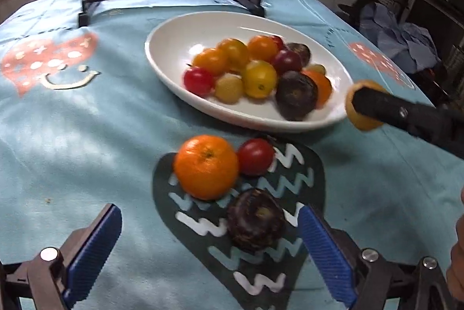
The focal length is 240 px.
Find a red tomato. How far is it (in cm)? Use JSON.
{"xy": [256, 156], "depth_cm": 17.7}
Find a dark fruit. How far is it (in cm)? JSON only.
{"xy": [256, 222], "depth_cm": 14.6}
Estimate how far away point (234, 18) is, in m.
0.346
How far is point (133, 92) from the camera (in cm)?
24.1
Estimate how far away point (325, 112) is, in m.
0.244
